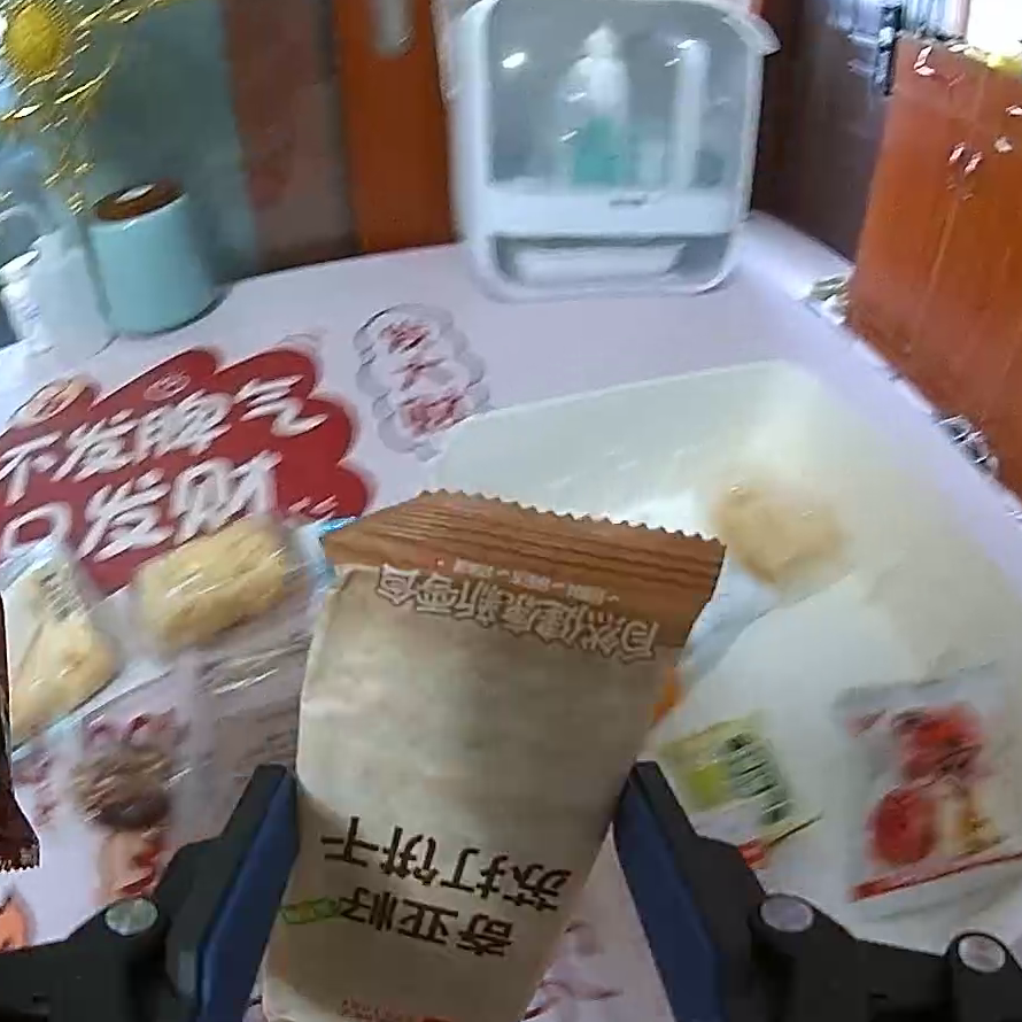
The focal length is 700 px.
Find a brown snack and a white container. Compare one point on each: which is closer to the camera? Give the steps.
Brown snack: at (495, 651), depth ≈ 10.9 cm
White container: at (558, 70), depth ≈ 44.4 cm
Depths: 10.9 < 44.4
Answer: brown snack
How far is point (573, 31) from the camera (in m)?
0.425
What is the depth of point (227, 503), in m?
0.424
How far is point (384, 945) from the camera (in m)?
0.114
